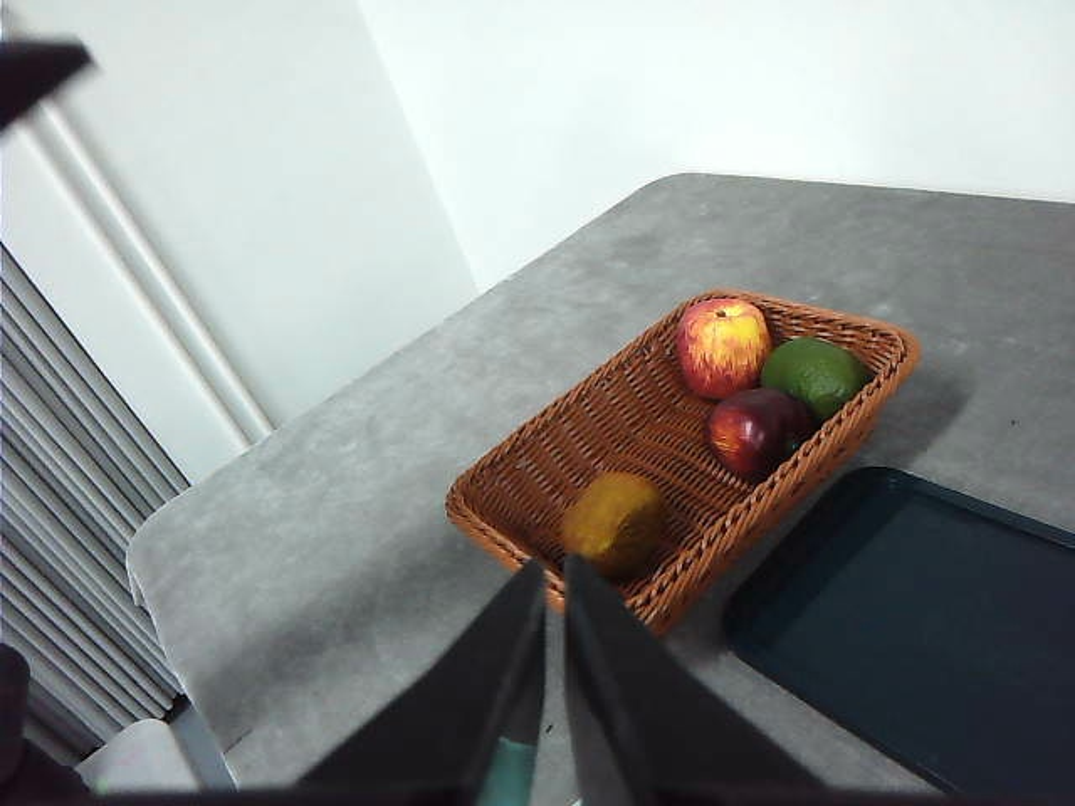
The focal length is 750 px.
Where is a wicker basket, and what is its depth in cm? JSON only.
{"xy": [555, 455], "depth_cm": 55.6}
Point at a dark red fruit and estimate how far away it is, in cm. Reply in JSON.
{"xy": [756, 430], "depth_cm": 47.2}
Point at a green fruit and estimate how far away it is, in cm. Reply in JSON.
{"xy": [818, 375], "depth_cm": 49.0}
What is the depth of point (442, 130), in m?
1.381
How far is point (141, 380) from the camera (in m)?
1.335
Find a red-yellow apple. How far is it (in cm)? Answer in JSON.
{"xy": [723, 345], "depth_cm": 54.1}
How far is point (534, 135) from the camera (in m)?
1.181
